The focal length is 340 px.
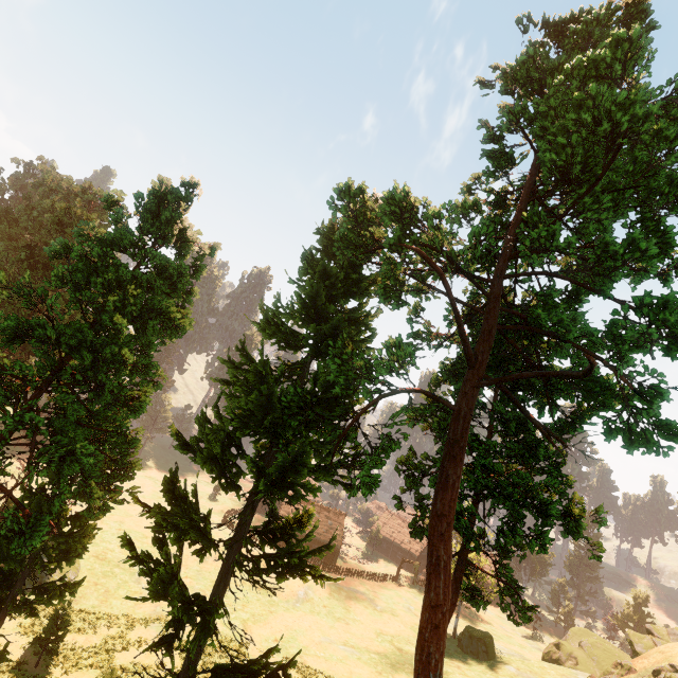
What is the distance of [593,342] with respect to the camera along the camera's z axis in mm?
11430

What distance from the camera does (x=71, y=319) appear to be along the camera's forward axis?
31078 mm

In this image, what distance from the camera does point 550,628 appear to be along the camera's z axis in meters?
64.8

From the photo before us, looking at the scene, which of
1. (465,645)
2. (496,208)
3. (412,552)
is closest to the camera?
(496,208)

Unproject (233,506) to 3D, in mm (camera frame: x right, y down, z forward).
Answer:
(-20697, 32969, 66562)

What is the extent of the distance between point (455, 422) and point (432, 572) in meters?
4.94

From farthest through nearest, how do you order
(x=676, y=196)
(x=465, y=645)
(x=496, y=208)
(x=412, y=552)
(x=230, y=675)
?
(x=412, y=552), (x=465, y=645), (x=496, y=208), (x=230, y=675), (x=676, y=196)

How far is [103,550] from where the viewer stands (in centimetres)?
3603

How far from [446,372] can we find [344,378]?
10.4 m

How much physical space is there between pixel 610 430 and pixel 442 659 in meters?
9.55

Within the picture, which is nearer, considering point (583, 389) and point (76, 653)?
point (583, 389)

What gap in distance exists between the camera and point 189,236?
14.2 meters

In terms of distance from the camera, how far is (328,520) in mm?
63219

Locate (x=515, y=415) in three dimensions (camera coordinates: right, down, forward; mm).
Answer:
(9902, 4312, 19031)

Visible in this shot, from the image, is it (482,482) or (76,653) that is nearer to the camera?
(482,482)

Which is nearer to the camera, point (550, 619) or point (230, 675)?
point (230, 675)

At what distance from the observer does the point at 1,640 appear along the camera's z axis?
2203cm

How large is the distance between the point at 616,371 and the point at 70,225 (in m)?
40.7

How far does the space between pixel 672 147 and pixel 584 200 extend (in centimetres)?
290

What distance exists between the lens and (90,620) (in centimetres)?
2641

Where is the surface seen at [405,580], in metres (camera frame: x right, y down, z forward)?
(11.73, 42.70, 60.06)

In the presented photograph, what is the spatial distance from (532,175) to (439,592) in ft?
62.2

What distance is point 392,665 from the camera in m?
32.4
